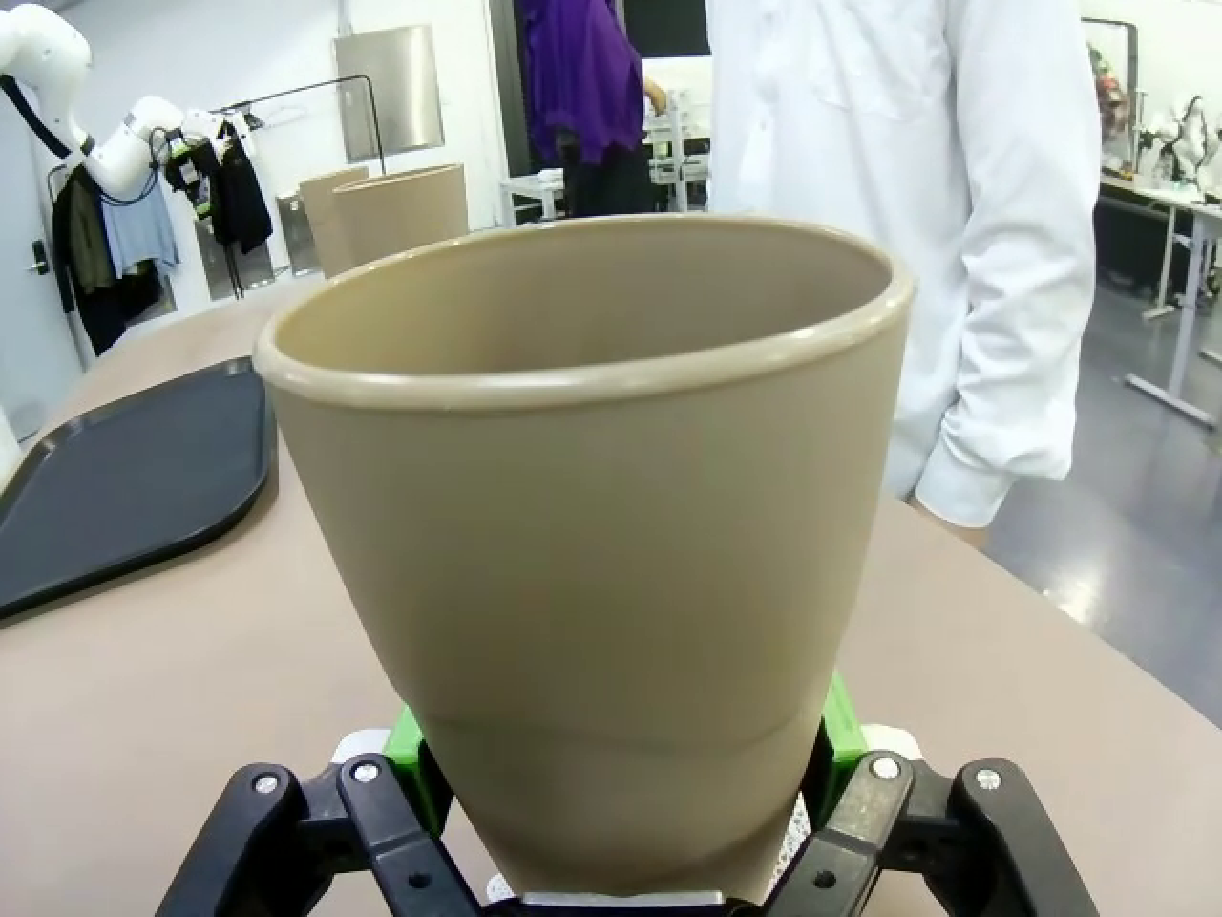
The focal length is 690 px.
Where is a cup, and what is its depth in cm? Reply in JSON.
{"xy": [587, 444], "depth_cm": 5.4}
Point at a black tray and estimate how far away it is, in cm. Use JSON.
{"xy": [155, 472], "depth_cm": 41.7}
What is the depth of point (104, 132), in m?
2.713
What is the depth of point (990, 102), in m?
0.402
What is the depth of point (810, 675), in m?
0.085
